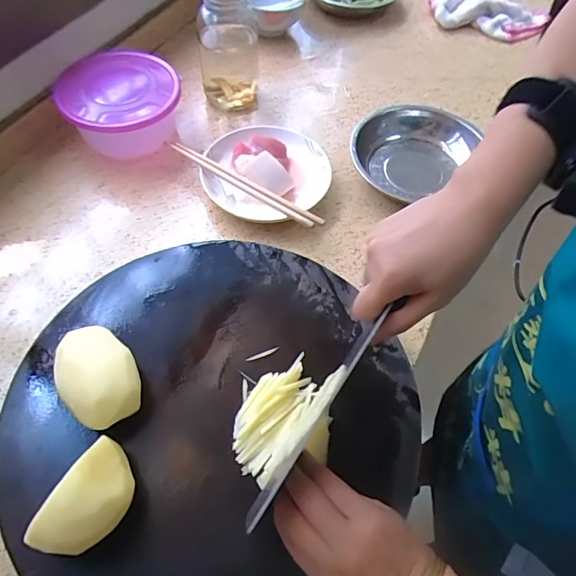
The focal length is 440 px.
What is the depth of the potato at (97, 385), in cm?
38.6
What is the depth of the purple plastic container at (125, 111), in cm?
61.3
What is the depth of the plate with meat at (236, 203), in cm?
60.0
